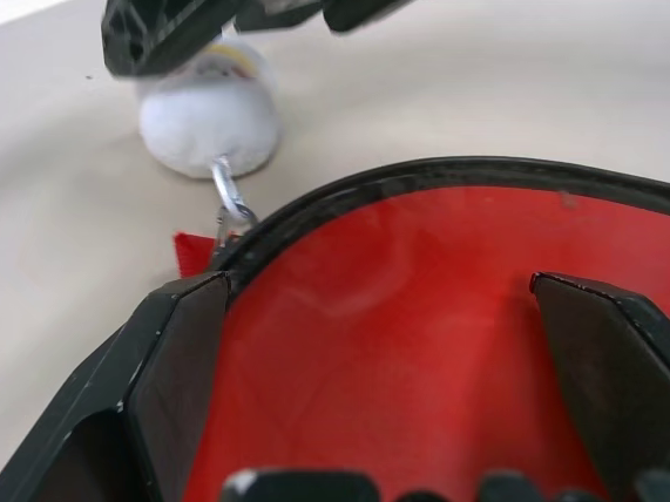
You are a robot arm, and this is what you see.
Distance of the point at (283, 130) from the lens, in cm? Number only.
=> 19.4
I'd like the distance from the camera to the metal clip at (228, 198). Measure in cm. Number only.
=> 15.2
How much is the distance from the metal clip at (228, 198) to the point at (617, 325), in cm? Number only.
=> 11.7
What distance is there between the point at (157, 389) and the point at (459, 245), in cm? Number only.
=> 8.1
